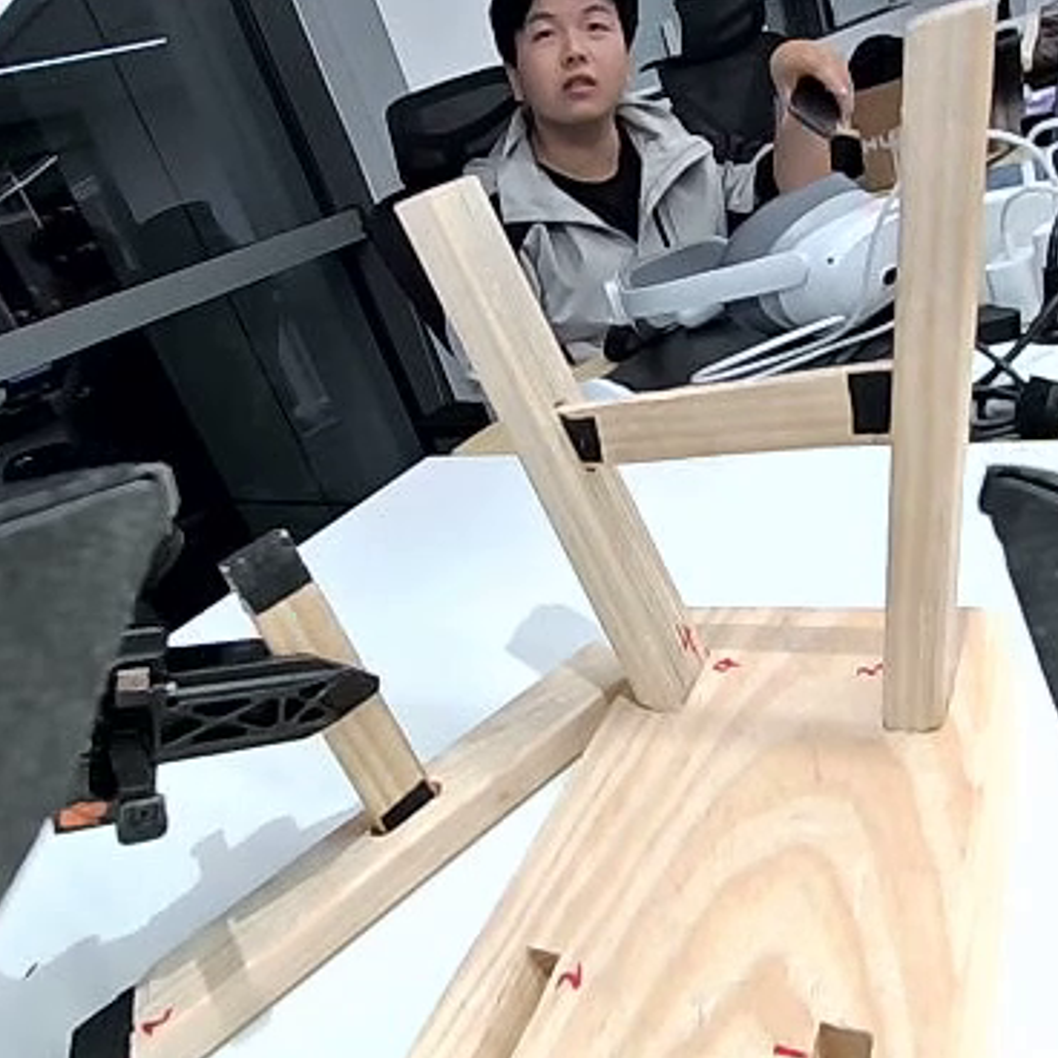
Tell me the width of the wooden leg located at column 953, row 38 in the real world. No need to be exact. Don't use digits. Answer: Twenty millimetres.
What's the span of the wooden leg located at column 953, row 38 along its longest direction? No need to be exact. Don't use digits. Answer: Two hundred fourteen millimetres.
